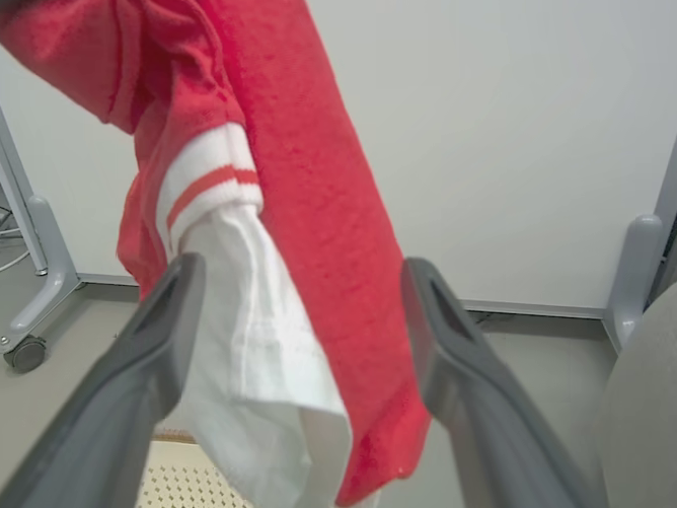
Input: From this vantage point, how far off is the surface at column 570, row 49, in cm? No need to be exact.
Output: Roughly 58 centimeters.
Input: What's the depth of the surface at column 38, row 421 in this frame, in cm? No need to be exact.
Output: Roughly 73 centimeters.
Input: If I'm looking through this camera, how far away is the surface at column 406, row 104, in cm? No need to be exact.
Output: Roughly 65 centimeters.
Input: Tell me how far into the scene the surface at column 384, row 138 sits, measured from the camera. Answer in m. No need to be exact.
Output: Roughly 0.68 meters.
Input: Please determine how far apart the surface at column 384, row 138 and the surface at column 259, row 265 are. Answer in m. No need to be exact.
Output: Roughly 0.59 meters.
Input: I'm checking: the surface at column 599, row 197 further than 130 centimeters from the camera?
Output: No.
